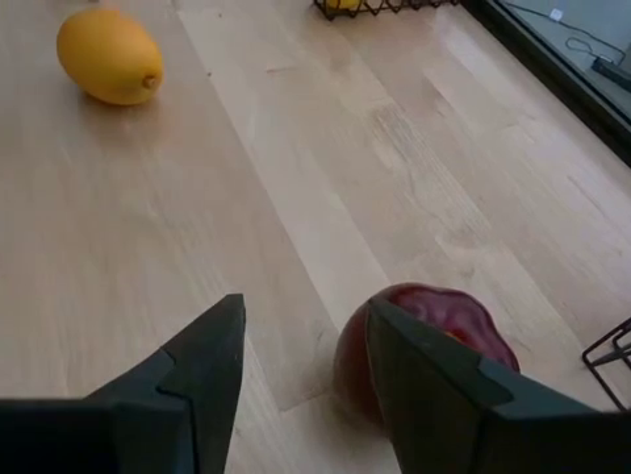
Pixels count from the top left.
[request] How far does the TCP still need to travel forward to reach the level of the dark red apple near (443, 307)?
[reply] 5.5 centimetres more.
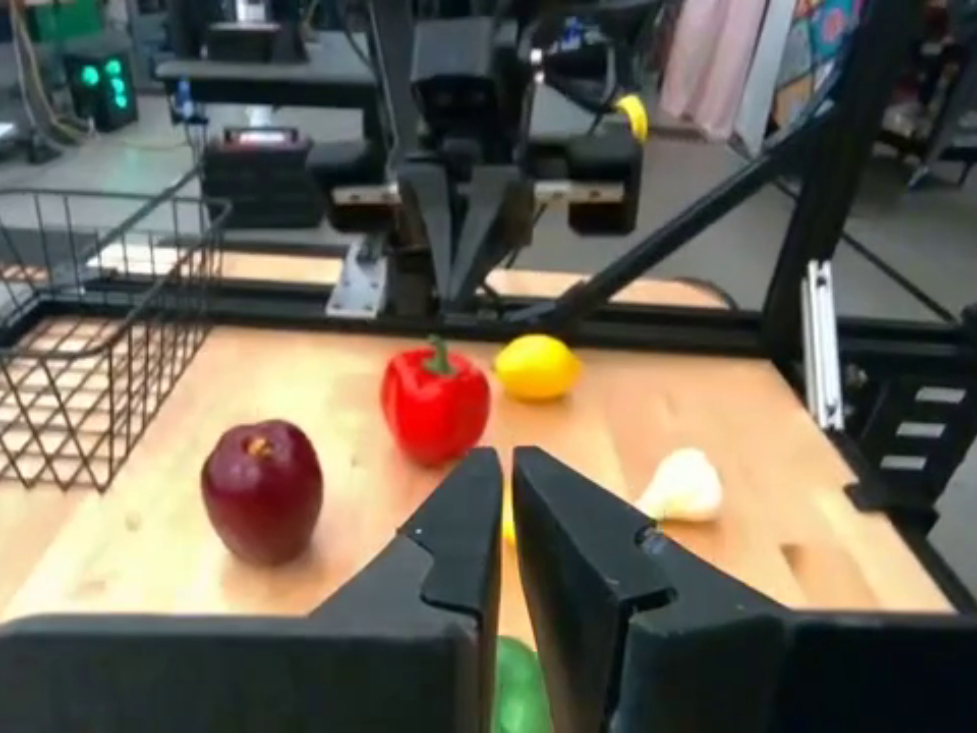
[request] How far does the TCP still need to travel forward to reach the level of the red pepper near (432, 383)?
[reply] 32.6 centimetres more.
